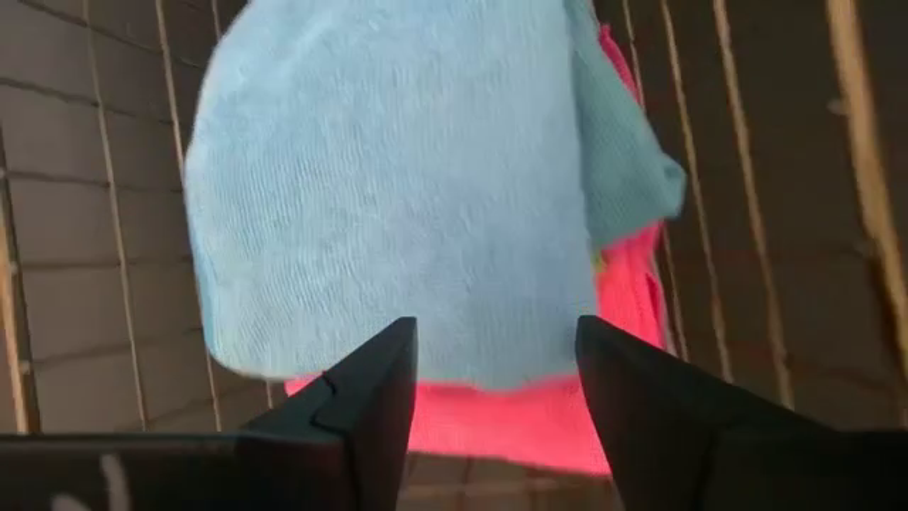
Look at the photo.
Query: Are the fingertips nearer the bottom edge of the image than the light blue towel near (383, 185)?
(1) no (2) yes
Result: (2) yes
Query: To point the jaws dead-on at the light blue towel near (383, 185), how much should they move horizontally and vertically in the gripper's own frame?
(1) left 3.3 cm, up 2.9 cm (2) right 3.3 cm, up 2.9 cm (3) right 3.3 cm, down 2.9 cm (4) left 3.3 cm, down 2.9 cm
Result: (1) left 3.3 cm, up 2.9 cm
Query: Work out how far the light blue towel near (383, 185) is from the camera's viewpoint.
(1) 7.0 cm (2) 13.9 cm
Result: (2) 13.9 cm
